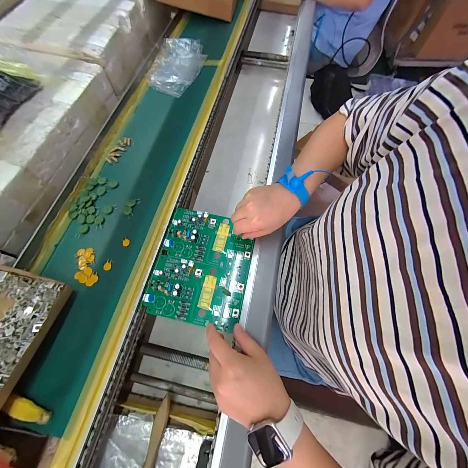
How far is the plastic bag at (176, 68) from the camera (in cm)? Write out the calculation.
Opposite edges: (190, 38), (163, 93)
Real size ≈ 16.0 cm
Apparent size = √((190 − 163)² + (93 − 38)²) = 61 px
Focal length ≈ 210 px
Depth = focal length × real size ÷ apparent size = 210 × 16.0 ÷ 61 = 55.1 cm
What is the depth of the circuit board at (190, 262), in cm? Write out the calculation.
Opposite edges: (213, 214), (186, 323)
Real size ≈ 19.3 cm
Apparent size = √((213 − 186)² + (323 − 214)²) = 112 px
Depth = focal length × real size ÷ apparent size = 210 × 19.3 ÷ 112 = 36.2 cm
